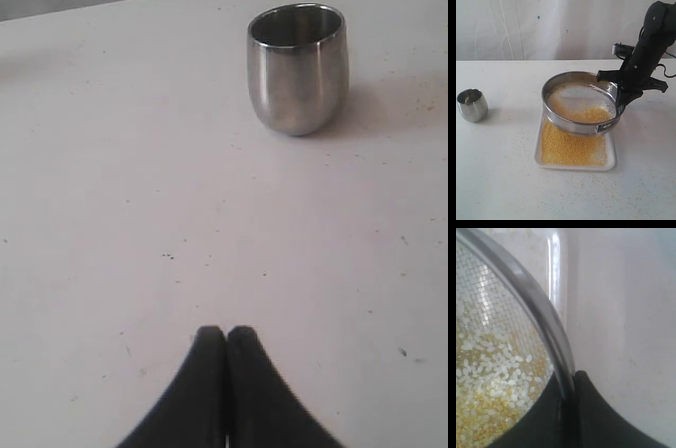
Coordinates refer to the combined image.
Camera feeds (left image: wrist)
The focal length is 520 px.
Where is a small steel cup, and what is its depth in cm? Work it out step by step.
Pixel: (298, 67)
Edges: (247, 69), (349, 69)
Size in the image = 349 - 247 = 102 px
True size ~ 8.4 cm
Distance = focal length * true size / size in the image = 520 * 8.4 / 102 = 42.8 cm
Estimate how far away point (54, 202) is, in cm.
43.4
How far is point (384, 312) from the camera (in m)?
0.303
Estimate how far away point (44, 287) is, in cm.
35.9
